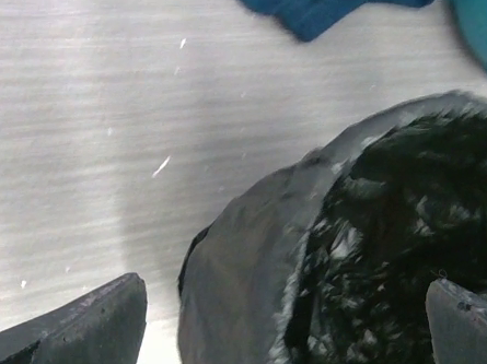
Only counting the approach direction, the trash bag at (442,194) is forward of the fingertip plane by 18.3 cm.
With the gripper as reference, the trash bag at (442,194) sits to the right.
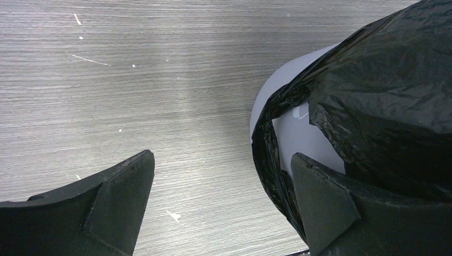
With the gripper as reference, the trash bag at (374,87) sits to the right.
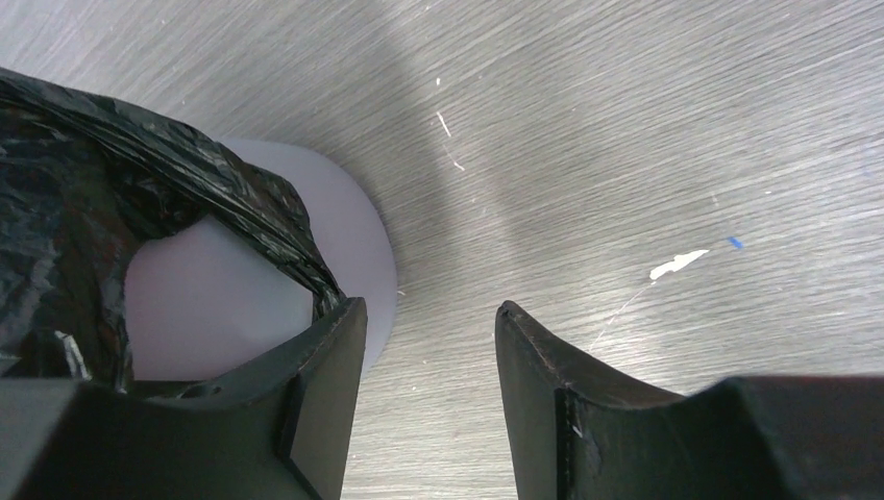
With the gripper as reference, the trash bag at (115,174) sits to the left.
